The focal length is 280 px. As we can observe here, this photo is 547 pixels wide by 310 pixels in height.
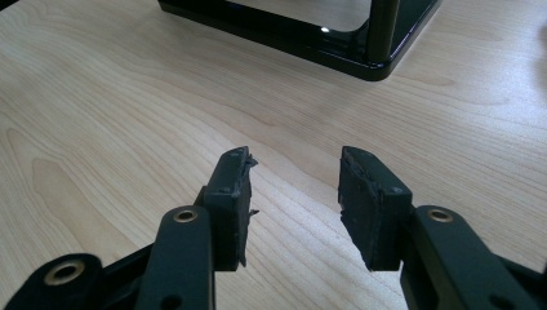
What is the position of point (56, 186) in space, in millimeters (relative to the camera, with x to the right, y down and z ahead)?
(-160, 24, 206)

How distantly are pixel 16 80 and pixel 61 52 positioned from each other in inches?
2.07

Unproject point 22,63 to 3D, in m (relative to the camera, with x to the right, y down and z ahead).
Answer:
(-0.277, -0.100, 0.308)

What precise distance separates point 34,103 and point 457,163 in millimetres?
355

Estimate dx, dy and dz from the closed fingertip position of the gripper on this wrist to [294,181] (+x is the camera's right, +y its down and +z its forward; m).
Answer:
(0.005, 0.010, 0.061)

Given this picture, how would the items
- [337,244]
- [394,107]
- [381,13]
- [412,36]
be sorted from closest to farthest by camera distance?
1. [337,244]
2. [381,13]
3. [394,107]
4. [412,36]

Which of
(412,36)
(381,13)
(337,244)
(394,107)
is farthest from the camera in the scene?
(412,36)

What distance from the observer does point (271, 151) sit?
18.9cm

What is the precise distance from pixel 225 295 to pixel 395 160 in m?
0.123

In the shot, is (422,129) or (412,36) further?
(412,36)

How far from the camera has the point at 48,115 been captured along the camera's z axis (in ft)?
0.828

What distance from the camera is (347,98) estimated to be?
0.201m

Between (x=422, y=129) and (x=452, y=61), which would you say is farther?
(x=452, y=61)

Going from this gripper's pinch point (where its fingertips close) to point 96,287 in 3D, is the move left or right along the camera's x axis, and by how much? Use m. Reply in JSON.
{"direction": "left", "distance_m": 0.043}

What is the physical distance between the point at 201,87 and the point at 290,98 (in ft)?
0.258

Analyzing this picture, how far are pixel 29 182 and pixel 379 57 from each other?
0.906 feet

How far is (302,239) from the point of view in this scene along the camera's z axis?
0.154 metres

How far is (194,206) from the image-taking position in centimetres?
7.4

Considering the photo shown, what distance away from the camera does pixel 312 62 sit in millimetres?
228

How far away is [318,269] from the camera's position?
0.145 metres

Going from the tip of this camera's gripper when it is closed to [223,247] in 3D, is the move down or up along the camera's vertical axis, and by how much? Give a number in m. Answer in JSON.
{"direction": "down", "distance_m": 0.018}

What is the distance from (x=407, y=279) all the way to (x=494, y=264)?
2.0cm

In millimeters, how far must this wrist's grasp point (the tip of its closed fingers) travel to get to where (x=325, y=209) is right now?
59

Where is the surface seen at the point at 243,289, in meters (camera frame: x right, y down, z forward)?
(-0.015, 0.070, 0.146)

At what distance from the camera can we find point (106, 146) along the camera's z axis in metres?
0.219

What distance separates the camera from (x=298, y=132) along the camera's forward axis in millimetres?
193

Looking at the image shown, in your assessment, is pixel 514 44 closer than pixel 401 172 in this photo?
No
